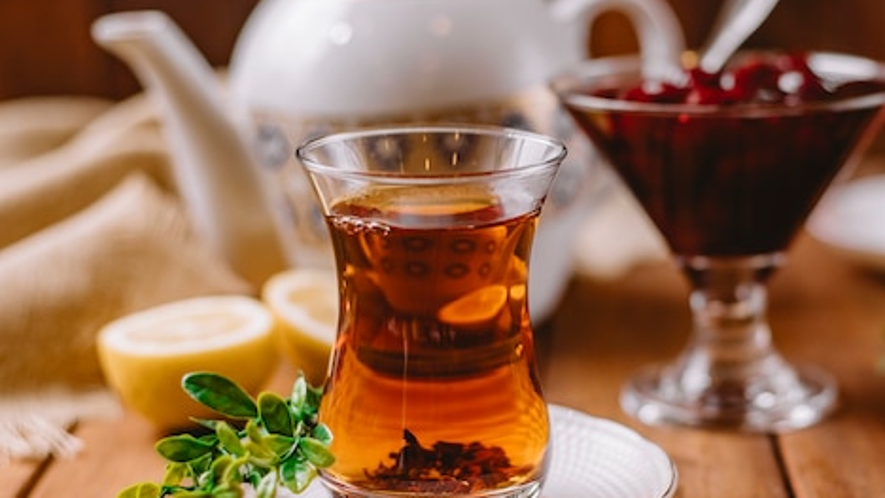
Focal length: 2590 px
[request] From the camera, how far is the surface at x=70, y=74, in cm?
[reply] 109.8
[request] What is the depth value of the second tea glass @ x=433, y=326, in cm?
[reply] 62.0
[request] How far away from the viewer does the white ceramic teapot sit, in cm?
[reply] 79.3
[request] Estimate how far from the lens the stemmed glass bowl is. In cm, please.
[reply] 74.1
